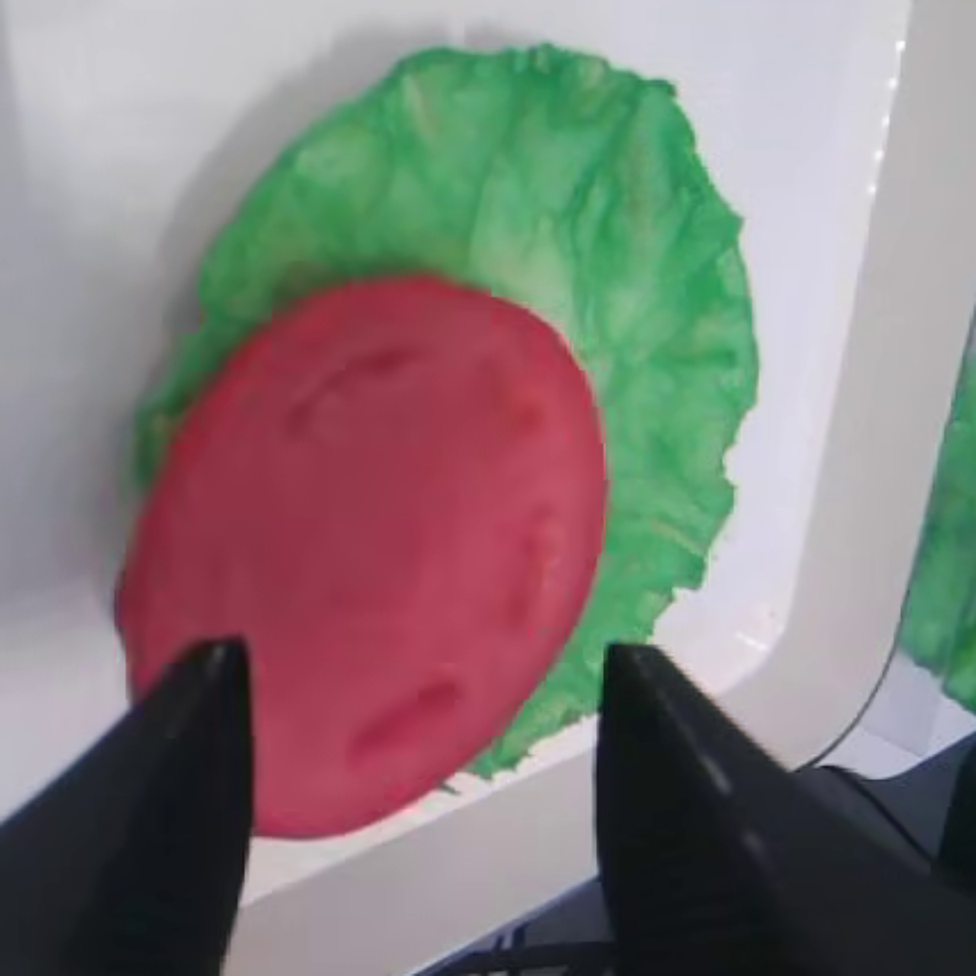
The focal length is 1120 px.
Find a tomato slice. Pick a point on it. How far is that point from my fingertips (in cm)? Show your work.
Where the fingertips would meet: at (430, 689), depth ≈ 12.1 cm
Tomato slice: at (373, 547), depth ≈ 14.4 cm
Forward = object depth − fingertip depth = 14.4 − 12.1 = 2.3 cm
Right of the fingertips ≈ -0.7 cm
Down from the fingertips ≈ -1.3 cm
Distance = √(forward² + right² + down²) = √(2.3² + (-0.7)² + (-1.3)²) = 2.7 cm
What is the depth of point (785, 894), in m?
0.072
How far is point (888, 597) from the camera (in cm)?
27.2
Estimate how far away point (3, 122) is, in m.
0.139
